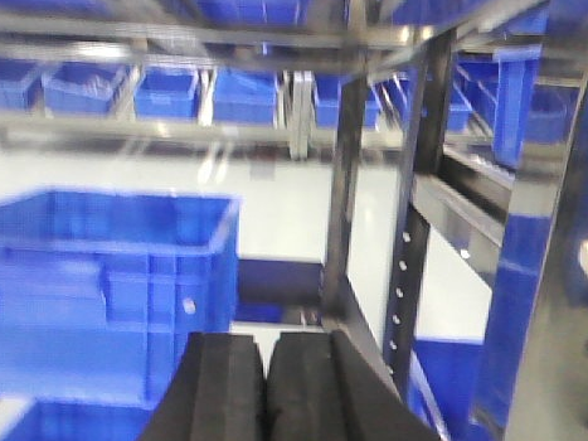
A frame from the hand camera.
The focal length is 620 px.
which one closer to camera, the spot at (x=301, y=376) or the spot at (x=3, y=353)?
Answer:
the spot at (x=301, y=376)
Depth to the spot at (x=179, y=324), please. No need to be exact.
Answer:
59 centimetres
So is the spot at (x=103, y=300) further from the camera than 40 centimetres, would you say? Yes or no?
Answer:
yes
